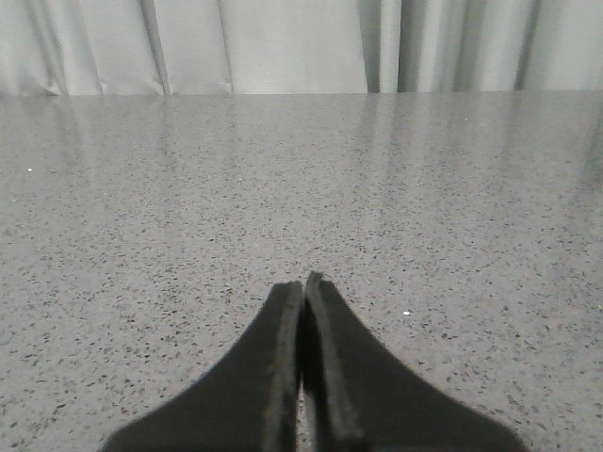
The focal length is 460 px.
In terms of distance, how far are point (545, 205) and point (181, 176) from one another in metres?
0.28

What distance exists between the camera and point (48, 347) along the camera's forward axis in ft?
0.69

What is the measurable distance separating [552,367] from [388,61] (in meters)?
0.54

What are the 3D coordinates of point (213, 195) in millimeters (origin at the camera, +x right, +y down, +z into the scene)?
(-69, -8, 358)

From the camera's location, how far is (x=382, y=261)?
0.27 metres

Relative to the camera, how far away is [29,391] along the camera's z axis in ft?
0.62

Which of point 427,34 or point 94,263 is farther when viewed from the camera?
point 427,34

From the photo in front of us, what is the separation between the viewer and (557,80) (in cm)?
69.1

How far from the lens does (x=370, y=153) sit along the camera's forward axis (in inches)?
17.25

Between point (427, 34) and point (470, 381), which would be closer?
point (470, 381)

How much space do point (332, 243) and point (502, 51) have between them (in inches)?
20.16

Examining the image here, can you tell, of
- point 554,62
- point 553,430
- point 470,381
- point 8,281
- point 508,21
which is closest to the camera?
point 553,430

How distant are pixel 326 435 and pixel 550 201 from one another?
325 mm

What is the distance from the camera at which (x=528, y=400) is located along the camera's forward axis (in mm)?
183

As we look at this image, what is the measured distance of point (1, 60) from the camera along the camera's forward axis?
63.6cm

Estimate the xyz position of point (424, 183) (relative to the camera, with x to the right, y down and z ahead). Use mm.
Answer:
(99, -18, 375)

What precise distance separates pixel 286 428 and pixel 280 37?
0.62m

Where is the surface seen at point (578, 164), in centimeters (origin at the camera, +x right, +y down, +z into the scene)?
(24.3, -3.6, 40.9)

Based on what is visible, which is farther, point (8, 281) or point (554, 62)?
point (554, 62)

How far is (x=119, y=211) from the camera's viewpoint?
1.098 ft

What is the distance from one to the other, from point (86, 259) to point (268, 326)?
0.22 m

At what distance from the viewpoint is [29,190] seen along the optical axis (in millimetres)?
368

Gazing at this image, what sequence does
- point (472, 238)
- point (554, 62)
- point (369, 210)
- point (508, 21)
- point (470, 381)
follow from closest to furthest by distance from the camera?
point (470, 381) → point (472, 238) → point (369, 210) → point (508, 21) → point (554, 62)
